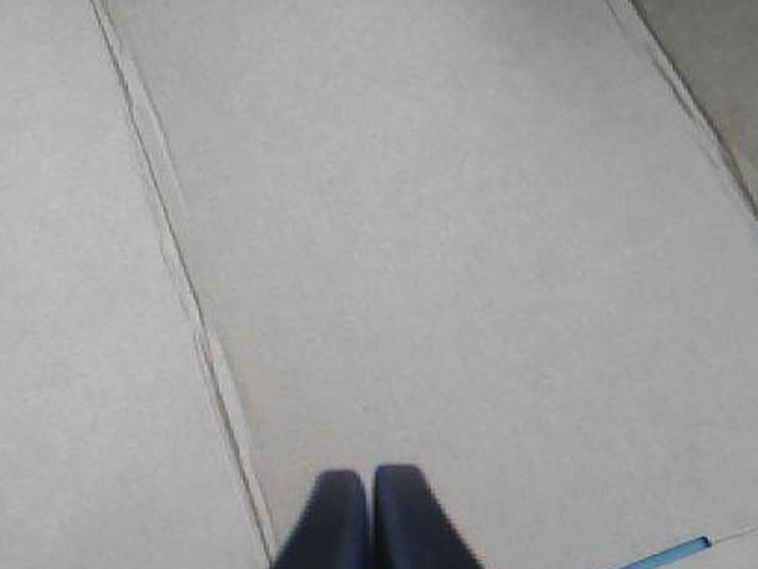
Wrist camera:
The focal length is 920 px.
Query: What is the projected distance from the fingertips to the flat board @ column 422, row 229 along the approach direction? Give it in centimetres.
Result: About 19.2cm
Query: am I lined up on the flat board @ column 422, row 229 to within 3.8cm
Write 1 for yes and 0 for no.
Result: 1
